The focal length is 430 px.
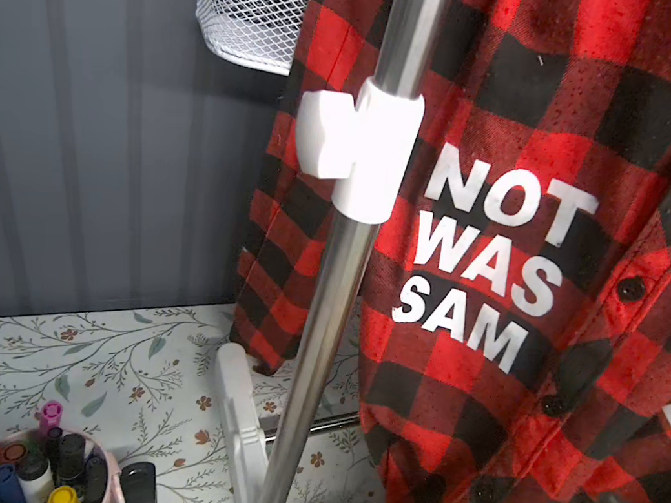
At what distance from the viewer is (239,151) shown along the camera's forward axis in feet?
1.631

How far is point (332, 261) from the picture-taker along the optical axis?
0.672ft

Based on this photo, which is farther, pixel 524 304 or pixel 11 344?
pixel 11 344

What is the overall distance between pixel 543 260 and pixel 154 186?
0.402 m

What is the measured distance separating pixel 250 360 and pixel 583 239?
0.396 m

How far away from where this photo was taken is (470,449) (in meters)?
0.322

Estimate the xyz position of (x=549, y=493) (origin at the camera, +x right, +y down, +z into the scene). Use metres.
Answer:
(0.133, 0.141, 0.253)

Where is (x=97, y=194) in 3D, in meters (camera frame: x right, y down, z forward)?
(-0.245, -0.054, 0.477)

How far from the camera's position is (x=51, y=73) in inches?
15.72

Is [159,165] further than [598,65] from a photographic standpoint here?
Yes

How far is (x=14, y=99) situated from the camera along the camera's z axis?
402 millimetres

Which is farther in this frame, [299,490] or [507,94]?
[299,490]

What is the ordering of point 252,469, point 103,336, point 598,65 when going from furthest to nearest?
1. point 103,336
2. point 252,469
3. point 598,65

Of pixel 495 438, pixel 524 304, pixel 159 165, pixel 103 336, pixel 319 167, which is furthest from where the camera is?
pixel 103 336

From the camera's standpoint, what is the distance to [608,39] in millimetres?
211

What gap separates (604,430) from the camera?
0.231m

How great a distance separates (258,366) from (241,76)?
0.993 ft

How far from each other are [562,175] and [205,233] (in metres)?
0.418

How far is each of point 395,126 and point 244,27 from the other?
20.3cm

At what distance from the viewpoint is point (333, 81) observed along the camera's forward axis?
1.026 ft

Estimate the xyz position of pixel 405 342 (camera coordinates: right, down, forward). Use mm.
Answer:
(53, 64, 317)

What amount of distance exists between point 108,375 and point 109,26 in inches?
12.93

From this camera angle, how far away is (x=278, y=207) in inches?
15.13
